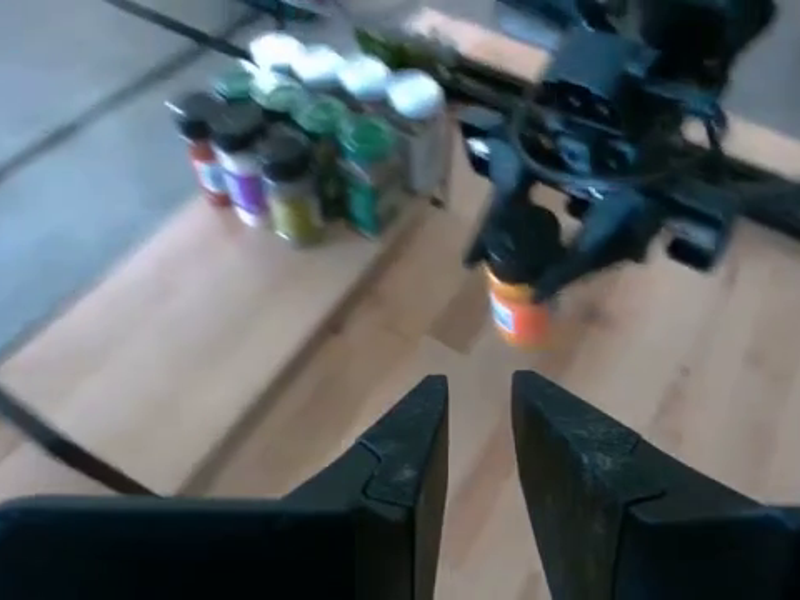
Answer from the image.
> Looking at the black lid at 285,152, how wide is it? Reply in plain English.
Maybe 4.0 cm.
